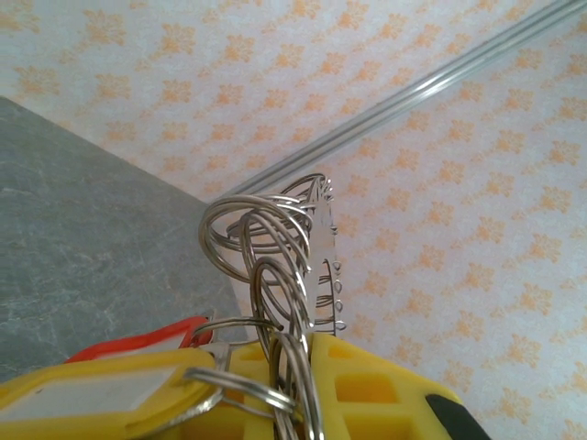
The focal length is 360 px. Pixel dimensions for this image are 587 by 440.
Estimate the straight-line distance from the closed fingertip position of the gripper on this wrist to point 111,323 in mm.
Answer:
436

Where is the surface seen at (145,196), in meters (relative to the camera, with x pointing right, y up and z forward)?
(-0.263, 0.045, 0.660)

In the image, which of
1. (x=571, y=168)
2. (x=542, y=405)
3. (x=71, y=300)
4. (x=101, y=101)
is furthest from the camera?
(x=571, y=168)

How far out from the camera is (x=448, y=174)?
75.2 cm

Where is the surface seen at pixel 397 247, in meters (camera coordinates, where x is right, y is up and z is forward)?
(0.226, -0.056, 0.751)

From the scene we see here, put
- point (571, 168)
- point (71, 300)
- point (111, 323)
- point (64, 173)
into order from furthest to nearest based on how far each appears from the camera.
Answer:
point (571, 168) > point (64, 173) > point (111, 323) > point (71, 300)

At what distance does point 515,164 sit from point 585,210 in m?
0.141

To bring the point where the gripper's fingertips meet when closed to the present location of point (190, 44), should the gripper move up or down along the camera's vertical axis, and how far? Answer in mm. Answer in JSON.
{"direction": "up", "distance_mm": 296}

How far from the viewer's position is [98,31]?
46.5 cm

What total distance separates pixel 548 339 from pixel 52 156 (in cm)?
84.1

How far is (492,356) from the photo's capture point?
2.102 feet

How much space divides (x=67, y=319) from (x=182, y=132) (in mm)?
395

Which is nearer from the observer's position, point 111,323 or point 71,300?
point 71,300

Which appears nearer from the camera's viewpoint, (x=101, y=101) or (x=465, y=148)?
(x=101, y=101)

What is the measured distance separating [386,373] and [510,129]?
2.674 ft

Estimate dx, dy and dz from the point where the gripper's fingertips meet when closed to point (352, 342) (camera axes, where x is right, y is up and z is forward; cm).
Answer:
(12.8, -21.3, 64.0)

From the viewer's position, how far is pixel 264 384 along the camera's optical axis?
0.068 metres

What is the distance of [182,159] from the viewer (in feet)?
2.436

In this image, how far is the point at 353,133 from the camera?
834 millimetres

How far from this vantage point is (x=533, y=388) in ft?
1.996

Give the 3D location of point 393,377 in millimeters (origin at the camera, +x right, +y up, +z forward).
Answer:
(20, -30, 69)

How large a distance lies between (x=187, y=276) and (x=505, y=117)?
0.711 m

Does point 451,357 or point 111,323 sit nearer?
point 111,323

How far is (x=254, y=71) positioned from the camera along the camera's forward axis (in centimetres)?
61.8

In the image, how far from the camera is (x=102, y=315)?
1.462ft

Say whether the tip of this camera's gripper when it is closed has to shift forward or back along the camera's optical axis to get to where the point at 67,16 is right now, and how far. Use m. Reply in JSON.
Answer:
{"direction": "forward", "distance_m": 0.343}

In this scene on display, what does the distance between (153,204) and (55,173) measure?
0.197 metres
